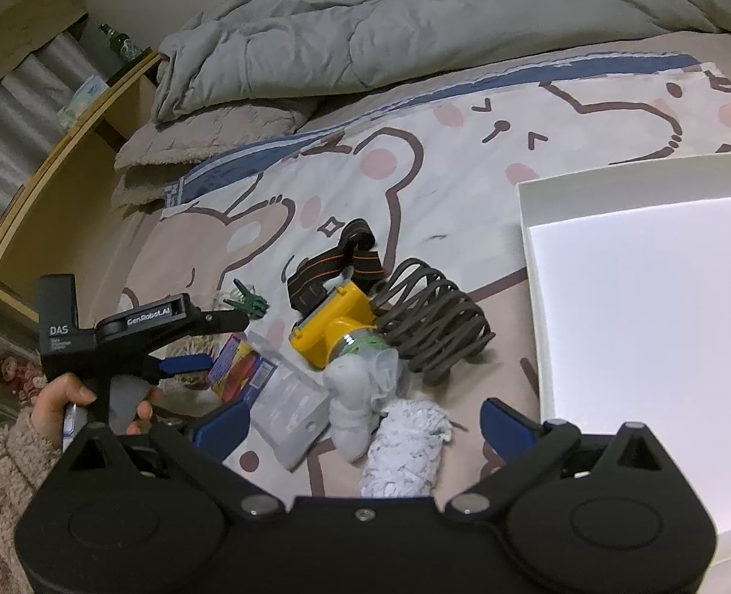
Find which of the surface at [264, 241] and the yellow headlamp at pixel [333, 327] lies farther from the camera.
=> the surface at [264, 241]
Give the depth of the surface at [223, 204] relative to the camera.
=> 55.1 cm
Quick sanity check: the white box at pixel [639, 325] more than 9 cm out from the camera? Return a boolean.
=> true
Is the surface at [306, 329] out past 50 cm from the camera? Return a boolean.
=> false
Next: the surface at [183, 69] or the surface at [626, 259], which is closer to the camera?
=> the surface at [626, 259]
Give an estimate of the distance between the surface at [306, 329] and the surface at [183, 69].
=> 57.2 cm
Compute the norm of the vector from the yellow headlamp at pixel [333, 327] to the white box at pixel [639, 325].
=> 23.4 cm
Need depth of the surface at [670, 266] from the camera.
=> 20.2 cm
